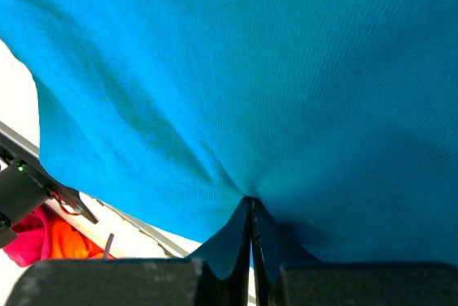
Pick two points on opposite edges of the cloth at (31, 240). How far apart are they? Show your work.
True span ≈ 9.3 cm
Edges: (9, 257), (47, 229)
Apparent span = √((47 - 9)² + (257 - 229)²) = 47 px
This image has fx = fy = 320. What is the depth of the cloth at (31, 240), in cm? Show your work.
Distance = focal length × true span / apparent span = 320 × 9.3 / 47 = 63.3 cm
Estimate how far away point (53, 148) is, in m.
0.210
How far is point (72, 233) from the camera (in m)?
0.622
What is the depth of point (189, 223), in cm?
18.0
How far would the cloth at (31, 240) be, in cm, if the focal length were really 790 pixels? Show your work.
Distance = focal length × true span / apparent span = 790 × 9.3 / 47 = 156.3 cm
